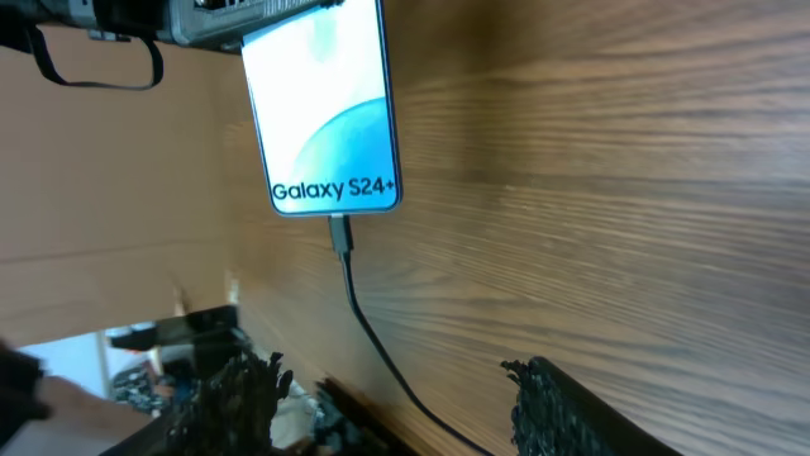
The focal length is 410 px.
What's the straight-line gap from fingertip to the phone at (317, 58) (cm)? Digits only.
16.1
